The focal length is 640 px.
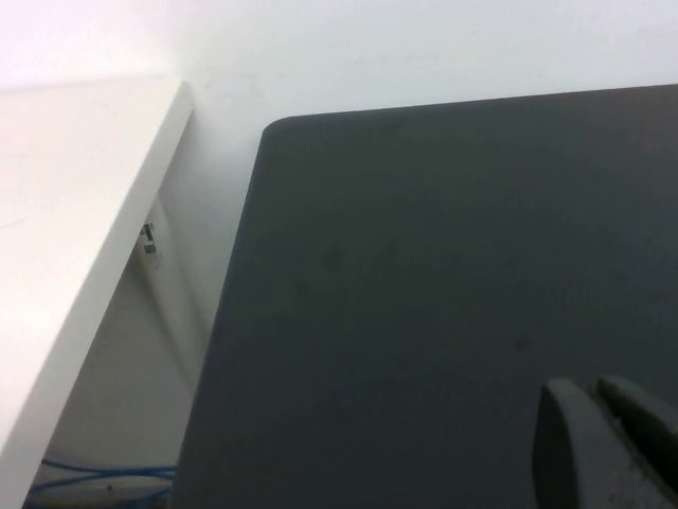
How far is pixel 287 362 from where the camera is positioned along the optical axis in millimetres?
318

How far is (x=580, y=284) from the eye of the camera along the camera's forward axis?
33.5 cm

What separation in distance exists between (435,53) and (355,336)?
0.793 ft

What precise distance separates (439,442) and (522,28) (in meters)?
0.308

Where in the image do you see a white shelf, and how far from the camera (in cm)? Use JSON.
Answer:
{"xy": [75, 232], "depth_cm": 37.4}

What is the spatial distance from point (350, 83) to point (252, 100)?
0.251ft

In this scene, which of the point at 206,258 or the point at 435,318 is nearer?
the point at 435,318

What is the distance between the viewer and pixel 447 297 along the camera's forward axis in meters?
0.338

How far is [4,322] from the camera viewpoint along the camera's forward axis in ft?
1.055

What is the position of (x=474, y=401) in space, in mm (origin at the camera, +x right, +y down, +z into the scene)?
(59, 63, 290)

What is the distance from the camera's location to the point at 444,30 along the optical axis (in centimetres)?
45.4

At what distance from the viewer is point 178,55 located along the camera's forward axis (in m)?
0.480

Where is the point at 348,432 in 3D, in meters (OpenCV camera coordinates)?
(0.003, 0.076, 0.286)

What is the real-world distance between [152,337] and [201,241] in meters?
0.116

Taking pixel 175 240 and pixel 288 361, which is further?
pixel 175 240

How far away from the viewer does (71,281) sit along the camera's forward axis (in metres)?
0.341

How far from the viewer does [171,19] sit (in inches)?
18.22
